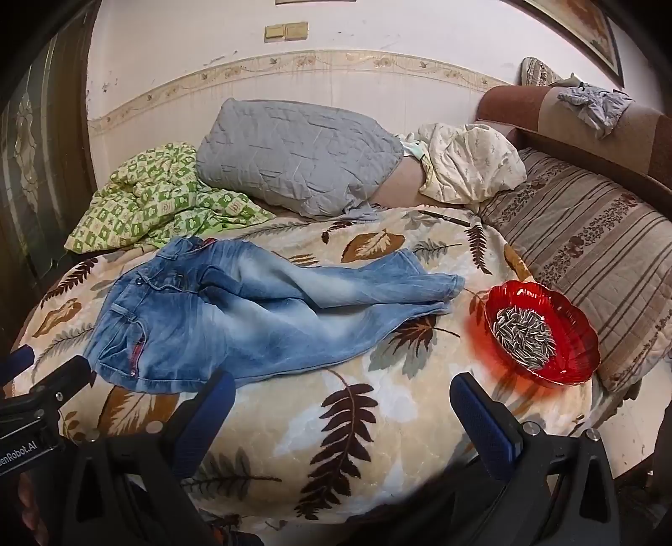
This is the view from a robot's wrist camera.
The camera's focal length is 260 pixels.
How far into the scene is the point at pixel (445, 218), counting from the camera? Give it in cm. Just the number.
67.0
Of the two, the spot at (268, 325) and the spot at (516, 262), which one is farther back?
spot at (516, 262)
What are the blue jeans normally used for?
They are worn as clothing on the legs.
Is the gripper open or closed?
The gripper is open, with its jaws spread apart.
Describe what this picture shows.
A robot gripper is in front of a leaf-patterned bedspread with a pair of blue jeans and a red dish of striped seeds on it, with pillows and bunched fabric behind.
